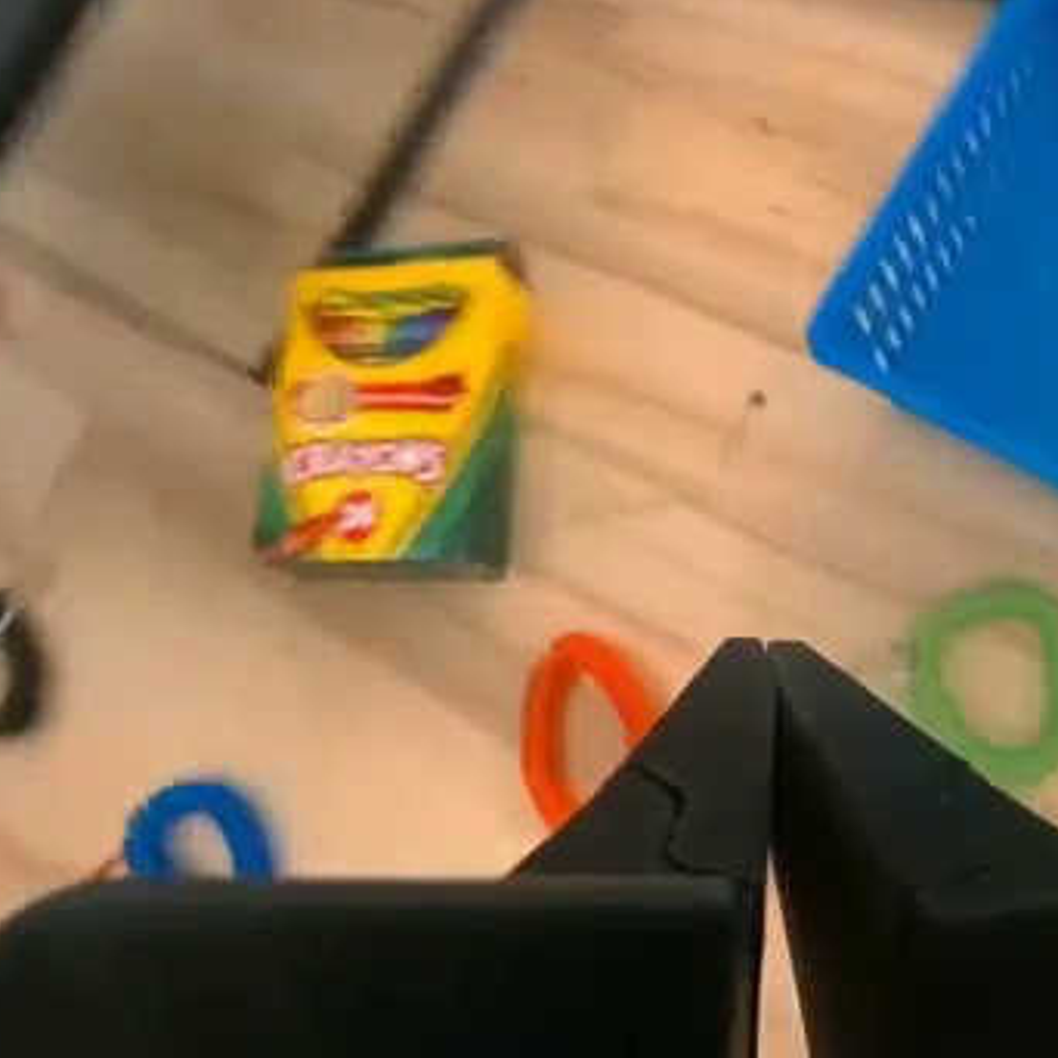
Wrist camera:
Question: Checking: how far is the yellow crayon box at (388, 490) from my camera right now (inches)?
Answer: 11.7 in

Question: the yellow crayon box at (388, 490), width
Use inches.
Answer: 3.0 in

